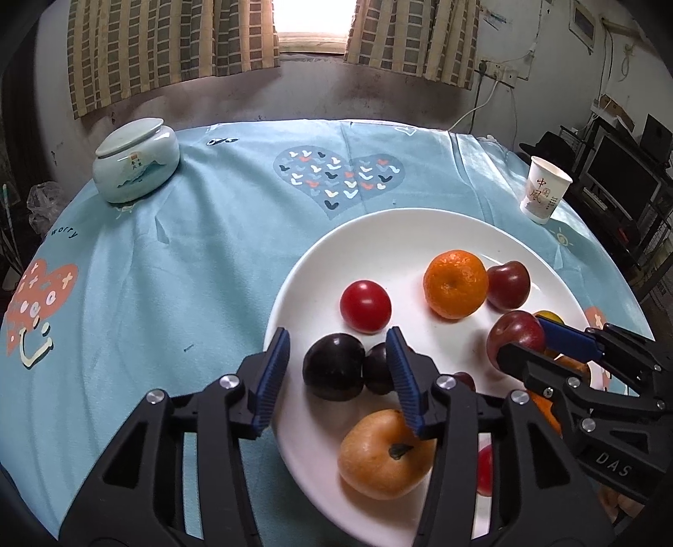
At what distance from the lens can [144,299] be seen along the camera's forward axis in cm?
16.3

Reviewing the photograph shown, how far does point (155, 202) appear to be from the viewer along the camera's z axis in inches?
9.81

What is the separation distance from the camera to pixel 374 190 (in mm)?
289

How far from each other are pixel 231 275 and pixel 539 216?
15.54 inches

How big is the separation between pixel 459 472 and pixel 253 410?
62 millimetres

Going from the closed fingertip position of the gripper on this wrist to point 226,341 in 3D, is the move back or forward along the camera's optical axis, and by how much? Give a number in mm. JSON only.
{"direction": "forward", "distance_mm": 22}

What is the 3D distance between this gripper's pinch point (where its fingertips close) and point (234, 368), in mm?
69

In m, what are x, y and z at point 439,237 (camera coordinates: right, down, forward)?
(0.091, -0.025, 0.214)

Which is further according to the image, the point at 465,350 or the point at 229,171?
the point at 229,171

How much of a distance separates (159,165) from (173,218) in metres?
0.098

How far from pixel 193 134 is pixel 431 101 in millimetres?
864

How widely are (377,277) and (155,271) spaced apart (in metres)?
0.185

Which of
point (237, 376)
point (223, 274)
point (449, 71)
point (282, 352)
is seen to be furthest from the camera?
point (449, 71)

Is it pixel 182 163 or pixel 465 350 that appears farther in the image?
pixel 182 163

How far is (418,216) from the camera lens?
21.1cm

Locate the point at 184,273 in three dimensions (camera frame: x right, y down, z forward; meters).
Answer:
(-0.124, 0.005, 0.185)

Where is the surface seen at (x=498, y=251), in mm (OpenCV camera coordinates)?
(152, -15, 208)

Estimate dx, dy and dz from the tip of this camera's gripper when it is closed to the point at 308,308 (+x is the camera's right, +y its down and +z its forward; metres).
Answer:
(-0.016, -0.010, 0.022)

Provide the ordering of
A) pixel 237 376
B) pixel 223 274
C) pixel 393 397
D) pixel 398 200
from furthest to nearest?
1. pixel 398 200
2. pixel 223 274
3. pixel 393 397
4. pixel 237 376

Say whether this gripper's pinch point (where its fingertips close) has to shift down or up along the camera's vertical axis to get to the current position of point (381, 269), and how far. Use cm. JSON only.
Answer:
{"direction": "up", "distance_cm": 3.3}

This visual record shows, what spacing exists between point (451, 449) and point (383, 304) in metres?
0.103

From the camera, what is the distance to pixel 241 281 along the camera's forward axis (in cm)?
18.2

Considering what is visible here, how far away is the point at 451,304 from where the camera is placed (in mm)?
153

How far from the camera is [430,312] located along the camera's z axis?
0.579ft

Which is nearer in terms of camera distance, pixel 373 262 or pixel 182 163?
pixel 373 262

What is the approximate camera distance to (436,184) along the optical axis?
0.993 feet

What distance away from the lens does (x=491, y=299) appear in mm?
174
